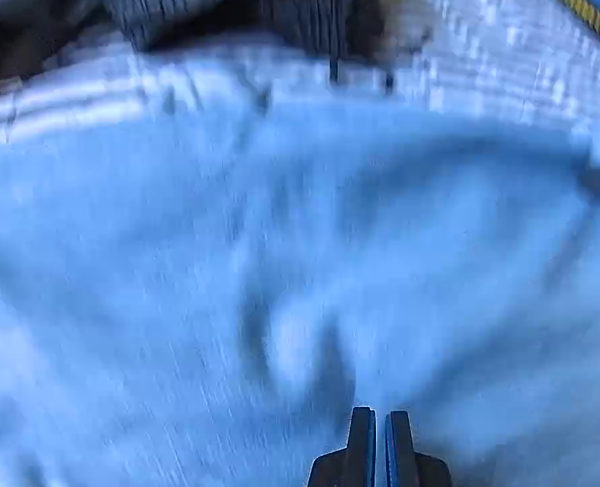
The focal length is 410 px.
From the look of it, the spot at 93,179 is 0.190 metres from the camera.
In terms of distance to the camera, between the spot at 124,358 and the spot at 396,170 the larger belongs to the spot at 396,170.
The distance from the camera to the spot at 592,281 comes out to 0.170 metres.
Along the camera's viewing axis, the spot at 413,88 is 0.256 metres out.
